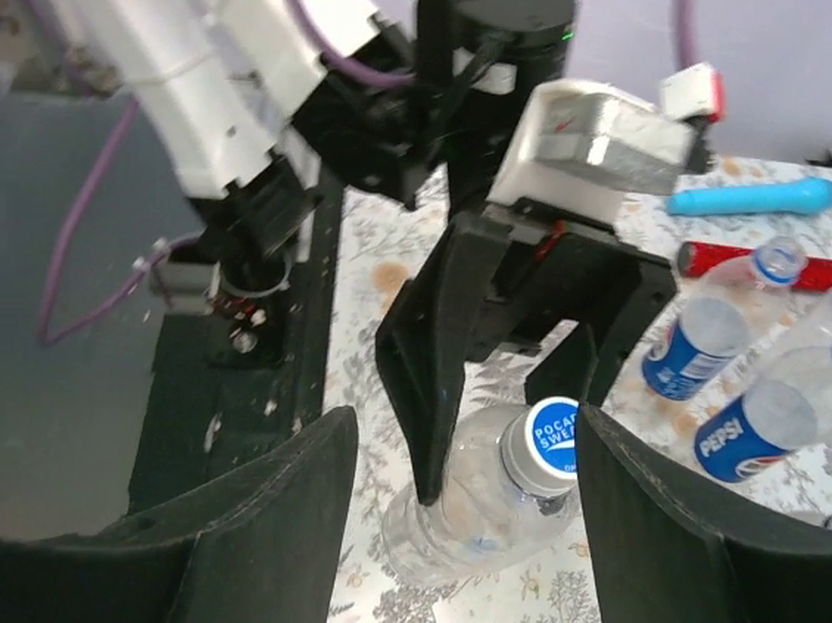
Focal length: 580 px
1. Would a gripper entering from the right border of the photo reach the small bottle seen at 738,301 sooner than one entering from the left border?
Yes
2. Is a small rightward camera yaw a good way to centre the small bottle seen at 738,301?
Yes
